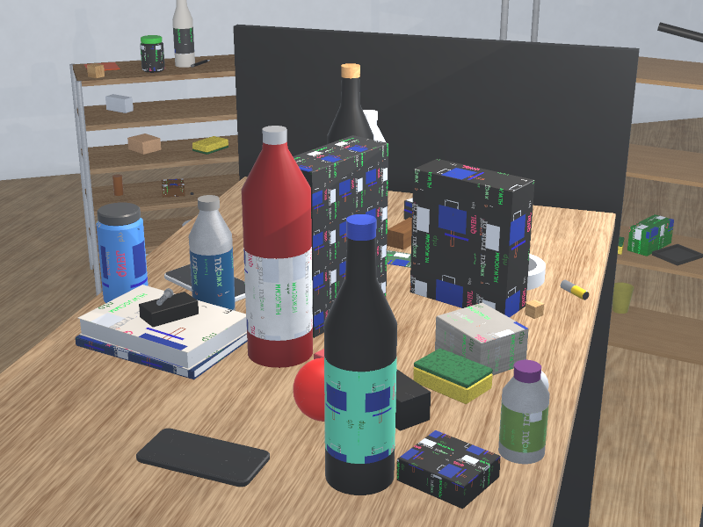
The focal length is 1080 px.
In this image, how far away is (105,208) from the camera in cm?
155.0

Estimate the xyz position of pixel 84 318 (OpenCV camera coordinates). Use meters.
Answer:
(-0.362, 0.074, 1.461)

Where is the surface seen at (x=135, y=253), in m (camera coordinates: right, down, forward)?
(-0.310, -0.015, 1.551)

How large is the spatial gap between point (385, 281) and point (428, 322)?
0.10 meters

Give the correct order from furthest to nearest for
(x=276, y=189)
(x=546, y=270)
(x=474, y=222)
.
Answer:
(x=546, y=270)
(x=474, y=222)
(x=276, y=189)

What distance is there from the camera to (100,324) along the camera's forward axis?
1.44 m

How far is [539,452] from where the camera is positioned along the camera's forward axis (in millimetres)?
1210

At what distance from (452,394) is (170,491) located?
375mm

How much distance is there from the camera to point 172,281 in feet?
5.46

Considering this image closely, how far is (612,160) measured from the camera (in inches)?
75.65

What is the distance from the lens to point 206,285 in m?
1.51

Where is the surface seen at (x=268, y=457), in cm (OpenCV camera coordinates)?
(-9.3, 21.7, 120.8)

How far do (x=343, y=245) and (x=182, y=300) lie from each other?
233 millimetres

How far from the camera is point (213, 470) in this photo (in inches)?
46.49

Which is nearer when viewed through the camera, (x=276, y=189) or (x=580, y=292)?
(x=276, y=189)

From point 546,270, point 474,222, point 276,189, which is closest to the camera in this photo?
point 276,189

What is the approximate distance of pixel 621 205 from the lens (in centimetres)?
194.8

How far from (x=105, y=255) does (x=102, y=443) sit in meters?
0.38

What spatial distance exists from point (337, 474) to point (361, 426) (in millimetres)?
71

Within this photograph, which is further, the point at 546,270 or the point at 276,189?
the point at 546,270

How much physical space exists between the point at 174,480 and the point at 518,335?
0.48 m

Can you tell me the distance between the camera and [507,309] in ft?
5.06

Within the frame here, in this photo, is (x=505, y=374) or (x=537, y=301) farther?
(x=537, y=301)
